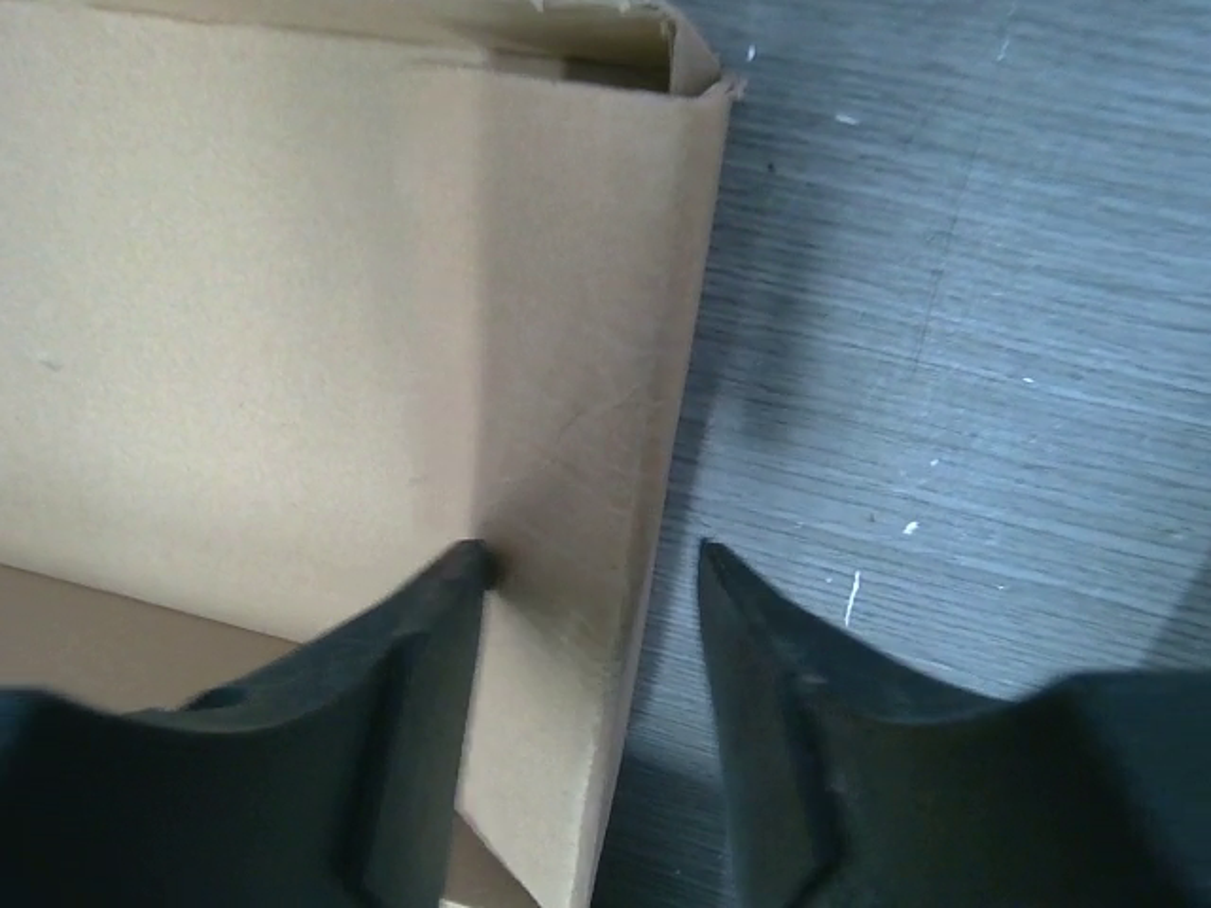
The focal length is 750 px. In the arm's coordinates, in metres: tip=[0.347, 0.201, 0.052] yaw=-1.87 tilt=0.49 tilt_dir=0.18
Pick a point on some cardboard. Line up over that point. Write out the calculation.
Cardboard: pixel (351, 263)
Where the gripper would land: (584, 551)
Gap right in the image ≈ -0.063 m
Gap up in the image ≈ 0.049 m
Image right, in the arm's axes = (cos(yaw), sin(yaw)) = (cos(-1.87), sin(-1.87)) = (-0.295, -0.956)
Image up, in the arm's axes = (-sin(yaw), cos(yaw)) = (0.956, -0.295)
Move = gap right * image right + gap up * image up = -0.063 * (-0.295, -0.956) + 0.049 * (0.956, -0.295) = (0.065, 0.046) m
Goal = tip + move = (0.347, 0.201) + (0.065, 0.046) = (0.412, 0.247) m
Length of the move = sqrt(0.065^2 + 0.046^2) = 0.080 m
Lined up already (within 0.02 m)? 0.080 >= 0.02, so no
